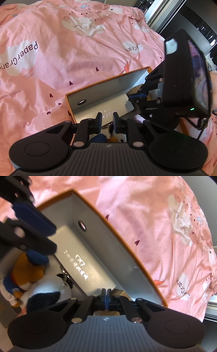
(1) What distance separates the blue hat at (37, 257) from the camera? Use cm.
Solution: 13
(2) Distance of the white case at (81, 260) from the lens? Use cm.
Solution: 18
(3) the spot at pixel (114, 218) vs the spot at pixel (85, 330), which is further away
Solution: spot at pixel (114, 218)
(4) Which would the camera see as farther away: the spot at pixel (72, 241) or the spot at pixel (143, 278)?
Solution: spot at pixel (72, 241)
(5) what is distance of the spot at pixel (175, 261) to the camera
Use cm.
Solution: 29
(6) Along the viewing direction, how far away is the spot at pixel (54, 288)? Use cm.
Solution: 12
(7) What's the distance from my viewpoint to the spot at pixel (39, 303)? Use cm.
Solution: 10
